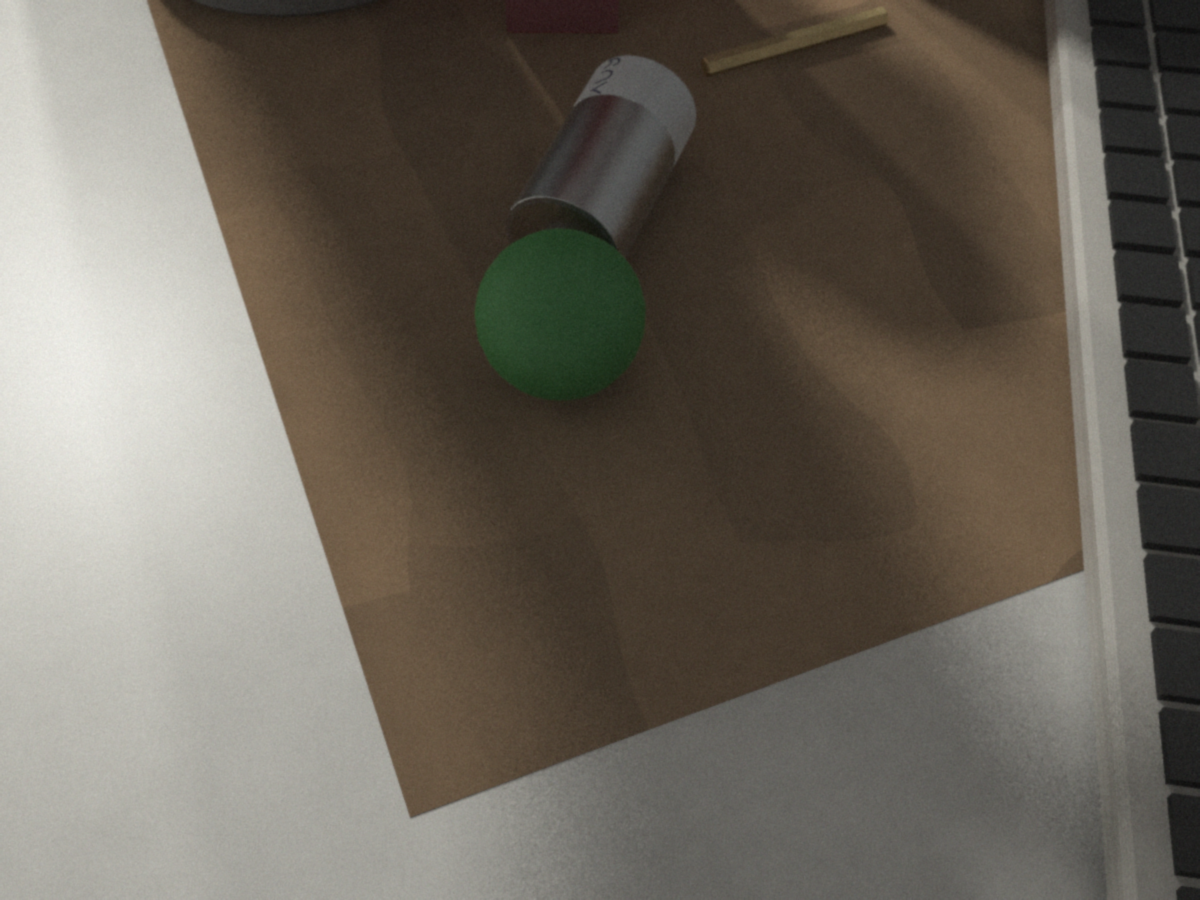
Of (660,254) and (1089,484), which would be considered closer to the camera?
(1089,484)

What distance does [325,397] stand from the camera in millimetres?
353

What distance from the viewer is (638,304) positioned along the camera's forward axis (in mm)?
333

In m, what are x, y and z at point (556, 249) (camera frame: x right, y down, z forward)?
(-0.010, -0.048, 0.325)

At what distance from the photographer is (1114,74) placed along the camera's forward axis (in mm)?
404

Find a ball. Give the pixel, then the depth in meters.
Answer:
(560, 314), 0.320 meters

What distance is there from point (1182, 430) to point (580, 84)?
20.6 centimetres

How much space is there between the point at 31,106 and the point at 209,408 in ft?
0.447

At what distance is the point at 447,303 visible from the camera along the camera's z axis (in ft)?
1.220

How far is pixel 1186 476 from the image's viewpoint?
0.321 meters

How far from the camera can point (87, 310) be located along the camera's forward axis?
37.0 cm

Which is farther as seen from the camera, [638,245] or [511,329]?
[638,245]

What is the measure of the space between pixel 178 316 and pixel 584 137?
0.393 ft

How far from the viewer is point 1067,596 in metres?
0.321

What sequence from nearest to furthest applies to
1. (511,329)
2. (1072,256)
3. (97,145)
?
(511,329) < (1072,256) < (97,145)

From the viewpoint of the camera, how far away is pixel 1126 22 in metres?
0.418

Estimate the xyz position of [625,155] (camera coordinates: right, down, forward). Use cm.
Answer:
(0.7, -7.8, 36.2)

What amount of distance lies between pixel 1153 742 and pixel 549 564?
0.453 feet
